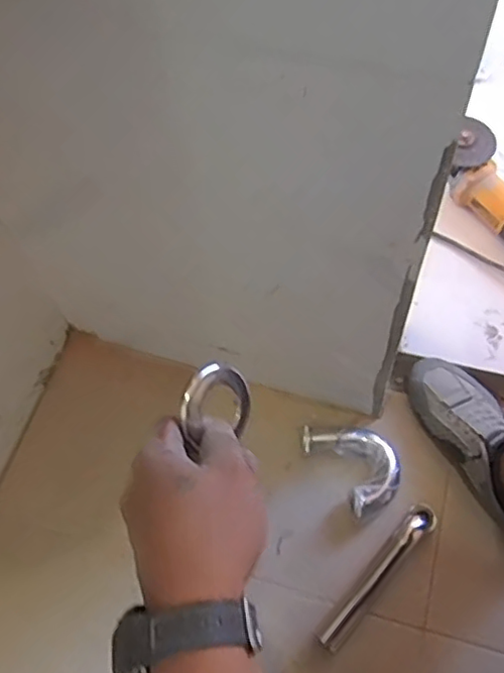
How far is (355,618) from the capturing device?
749mm

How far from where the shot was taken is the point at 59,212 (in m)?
0.67

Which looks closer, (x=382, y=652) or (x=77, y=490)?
(x=382, y=652)

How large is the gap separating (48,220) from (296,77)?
1.211 feet

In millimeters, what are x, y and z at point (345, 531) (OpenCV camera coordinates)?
(122, 254, 794)

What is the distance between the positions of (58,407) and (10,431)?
0.07 meters

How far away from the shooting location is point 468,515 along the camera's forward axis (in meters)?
0.79

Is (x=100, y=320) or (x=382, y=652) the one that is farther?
(x=100, y=320)

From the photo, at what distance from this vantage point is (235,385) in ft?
1.35

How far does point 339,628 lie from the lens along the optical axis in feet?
2.43

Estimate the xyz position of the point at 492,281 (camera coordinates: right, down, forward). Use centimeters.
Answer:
(36.5, -8.4, 91.7)

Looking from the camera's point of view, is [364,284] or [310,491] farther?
[310,491]

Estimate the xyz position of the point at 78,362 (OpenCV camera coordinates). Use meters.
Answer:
(-0.251, 0.039, 0.913)

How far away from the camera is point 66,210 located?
65.8cm

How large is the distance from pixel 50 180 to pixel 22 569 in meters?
0.48

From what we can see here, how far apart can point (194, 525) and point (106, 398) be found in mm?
577

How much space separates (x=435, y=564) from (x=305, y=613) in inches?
7.00

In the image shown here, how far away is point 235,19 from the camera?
0.39 metres

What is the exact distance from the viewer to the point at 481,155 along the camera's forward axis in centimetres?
91.8

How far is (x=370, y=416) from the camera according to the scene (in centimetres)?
85.5

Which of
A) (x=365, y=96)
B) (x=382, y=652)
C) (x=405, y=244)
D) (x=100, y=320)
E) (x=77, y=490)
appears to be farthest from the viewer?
(x=100, y=320)

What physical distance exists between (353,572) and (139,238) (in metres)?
0.49

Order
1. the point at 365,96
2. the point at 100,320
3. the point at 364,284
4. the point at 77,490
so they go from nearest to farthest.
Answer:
the point at 365,96
the point at 364,284
the point at 77,490
the point at 100,320
